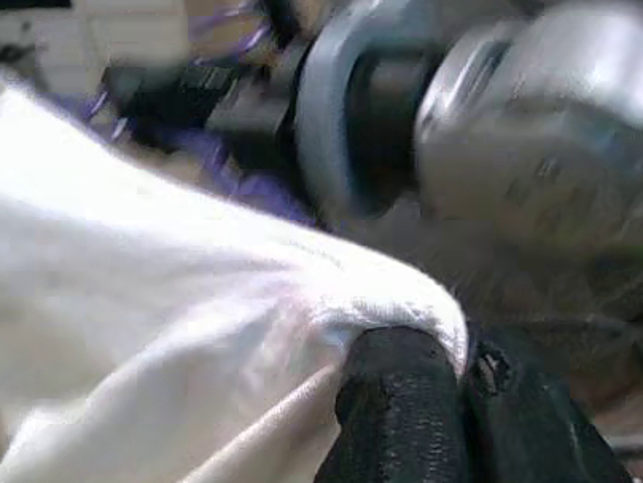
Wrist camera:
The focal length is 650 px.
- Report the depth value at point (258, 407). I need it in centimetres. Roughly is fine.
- roughly 10 centimetres
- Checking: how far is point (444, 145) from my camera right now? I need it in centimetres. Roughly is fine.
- roughly 17 centimetres
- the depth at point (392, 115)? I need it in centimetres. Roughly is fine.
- roughly 18 centimetres
